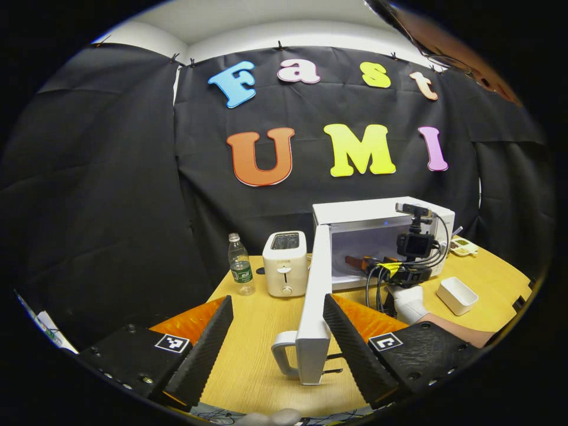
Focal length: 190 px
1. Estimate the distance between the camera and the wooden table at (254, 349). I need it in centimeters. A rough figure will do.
29 cm
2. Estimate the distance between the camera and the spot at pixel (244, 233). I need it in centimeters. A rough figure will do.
83 cm
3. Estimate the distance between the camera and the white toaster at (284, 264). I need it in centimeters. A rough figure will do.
46 cm
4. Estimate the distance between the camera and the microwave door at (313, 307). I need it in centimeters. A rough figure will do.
16 cm
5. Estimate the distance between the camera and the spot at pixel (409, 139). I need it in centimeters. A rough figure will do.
78 cm
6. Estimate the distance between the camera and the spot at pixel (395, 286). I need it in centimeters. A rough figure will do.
29 cm
